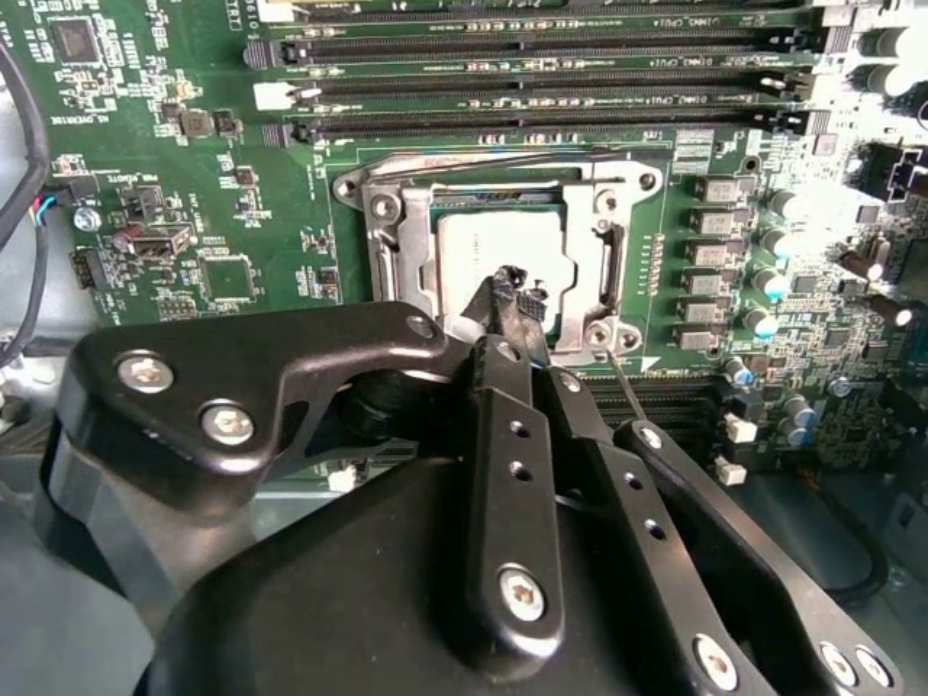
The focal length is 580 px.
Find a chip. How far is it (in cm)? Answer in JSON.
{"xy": [76, 36], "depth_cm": 16.2}
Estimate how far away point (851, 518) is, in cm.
20.1
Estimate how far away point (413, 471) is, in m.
0.087
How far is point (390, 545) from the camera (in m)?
0.072
